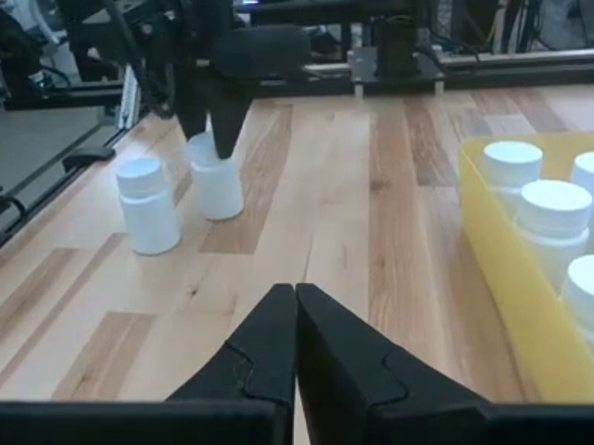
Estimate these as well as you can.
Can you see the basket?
Yep.
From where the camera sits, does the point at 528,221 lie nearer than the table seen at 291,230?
Yep.
